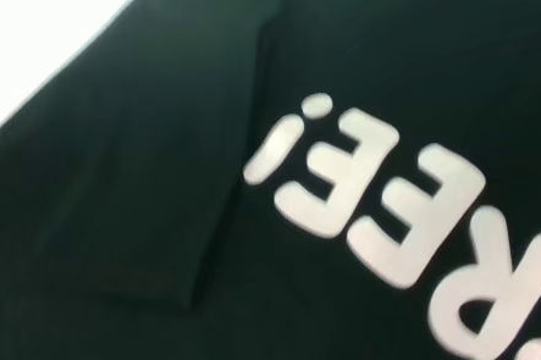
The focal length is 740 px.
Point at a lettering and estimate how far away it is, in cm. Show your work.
Location: (431, 220)
Endpoints: (383, 189), (447, 236)
Apparent size = √((447 - 383)² + (236 - 189)²) = 79 px
Physical size ≈ 3.3 cm
Distance from the camera = focal length · physical size / apparent size = 740 · 3.3 / 79 = 30.9 cm
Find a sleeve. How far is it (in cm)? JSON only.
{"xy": [176, 148], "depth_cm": 35.1}
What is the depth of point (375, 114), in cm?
32.2
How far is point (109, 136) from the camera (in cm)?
37.1
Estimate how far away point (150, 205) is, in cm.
33.8
